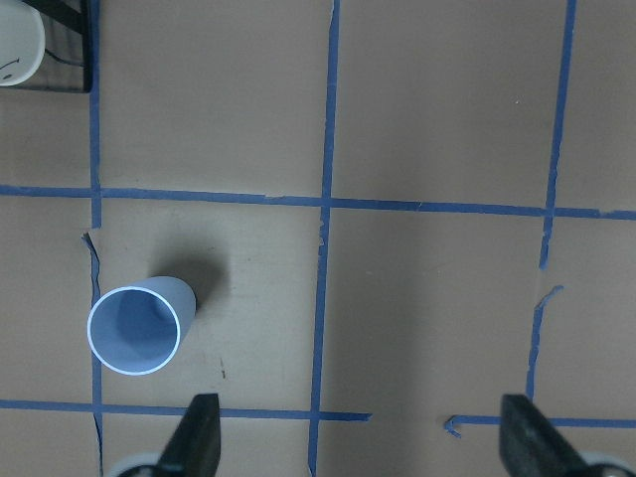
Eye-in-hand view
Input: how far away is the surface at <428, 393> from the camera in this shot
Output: ~0.515 metres
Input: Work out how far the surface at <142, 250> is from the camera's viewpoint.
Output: ~0.489 metres
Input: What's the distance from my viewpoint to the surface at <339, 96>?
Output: ~0.475 metres
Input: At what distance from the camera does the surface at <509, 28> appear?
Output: ~0.471 metres
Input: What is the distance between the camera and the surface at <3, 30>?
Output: ~0.383 metres
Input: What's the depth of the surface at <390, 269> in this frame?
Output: ~0.497 metres
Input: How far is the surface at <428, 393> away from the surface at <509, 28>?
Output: ~0.397 metres
